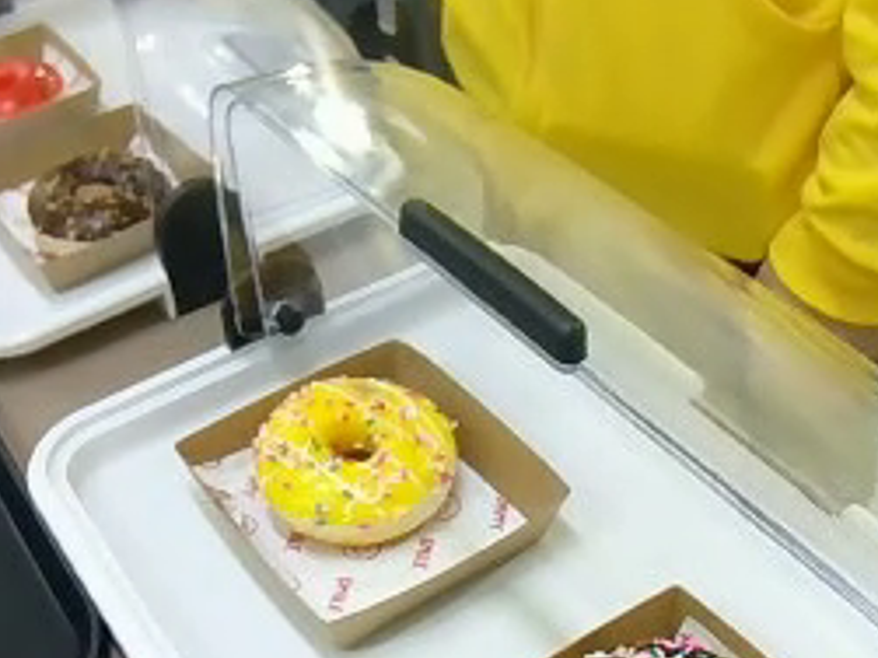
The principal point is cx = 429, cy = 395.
Give three numbers, x, y, z, in mm: the position of the yellow donut relative to the camera, with axes x forward, y right, z up.
(595, -36, -28)

